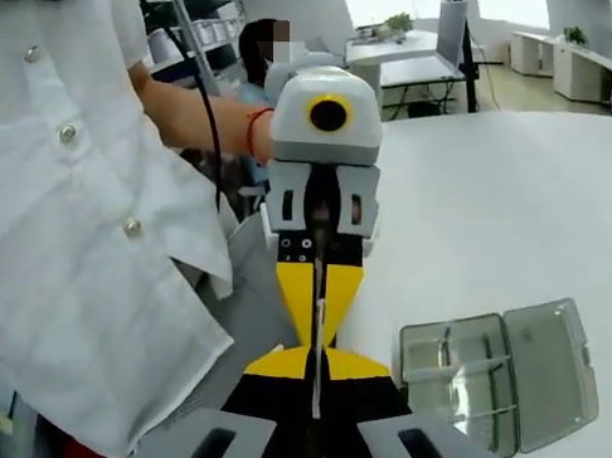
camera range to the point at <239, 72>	251.4 centimeters
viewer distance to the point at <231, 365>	23.3 centimeters
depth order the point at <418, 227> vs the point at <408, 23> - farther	The point at <408, 23>
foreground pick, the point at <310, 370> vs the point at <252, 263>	The point at <310, 370>
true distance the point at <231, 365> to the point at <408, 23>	348.1 centimeters
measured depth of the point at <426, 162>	52.3 centimeters
